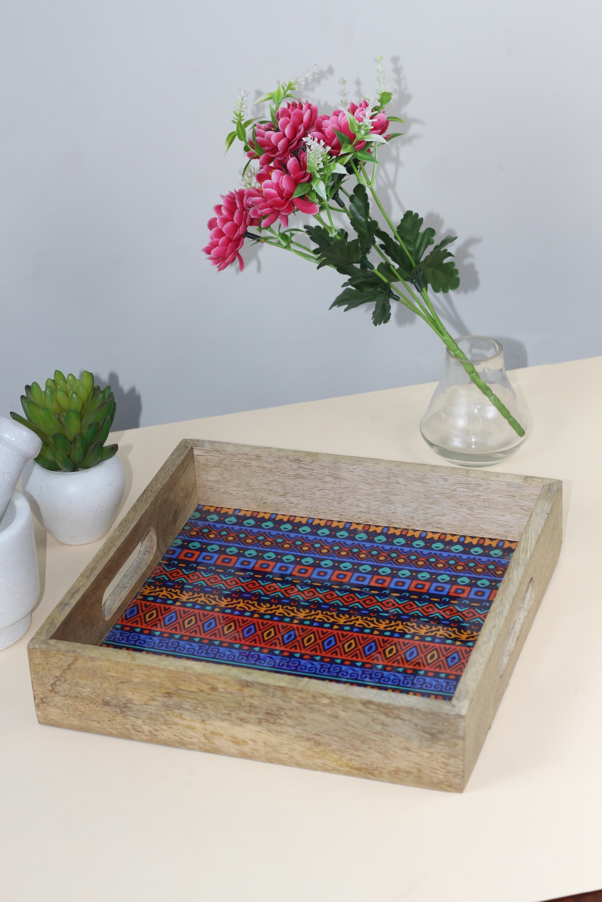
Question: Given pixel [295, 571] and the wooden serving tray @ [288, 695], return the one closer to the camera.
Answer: the wooden serving tray @ [288, 695]

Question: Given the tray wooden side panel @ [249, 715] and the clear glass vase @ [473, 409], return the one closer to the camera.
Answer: the tray wooden side panel

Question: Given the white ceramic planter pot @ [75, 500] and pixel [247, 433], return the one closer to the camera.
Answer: the white ceramic planter pot @ [75, 500]

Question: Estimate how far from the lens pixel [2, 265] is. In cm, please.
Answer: 130.7 centimetres

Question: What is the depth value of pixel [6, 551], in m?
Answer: 0.971 metres

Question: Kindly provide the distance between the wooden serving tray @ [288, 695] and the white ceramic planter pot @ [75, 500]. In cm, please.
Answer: 27.2 centimetres

